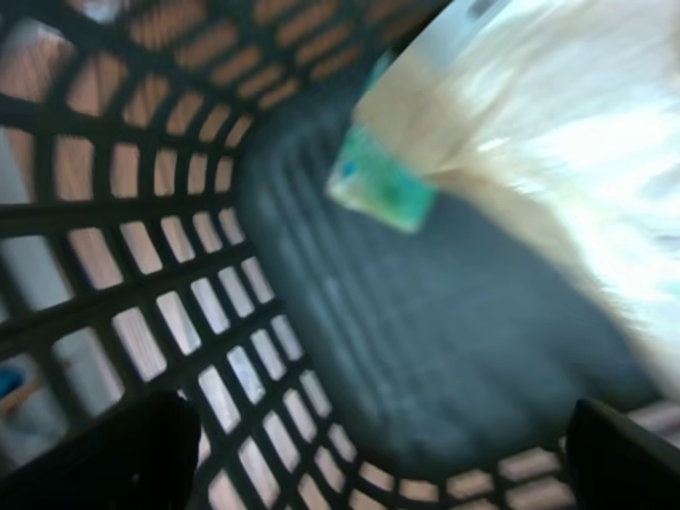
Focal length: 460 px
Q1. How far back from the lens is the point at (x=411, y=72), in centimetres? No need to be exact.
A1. 21 cm

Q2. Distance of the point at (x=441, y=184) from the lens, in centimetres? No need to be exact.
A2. 22 cm

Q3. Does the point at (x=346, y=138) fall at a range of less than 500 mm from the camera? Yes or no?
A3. Yes

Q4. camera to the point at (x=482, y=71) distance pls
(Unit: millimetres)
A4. 204 mm

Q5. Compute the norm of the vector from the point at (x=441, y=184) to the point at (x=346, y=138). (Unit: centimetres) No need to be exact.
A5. 6 cm

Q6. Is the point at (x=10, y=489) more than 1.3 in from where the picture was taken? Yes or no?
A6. Yes

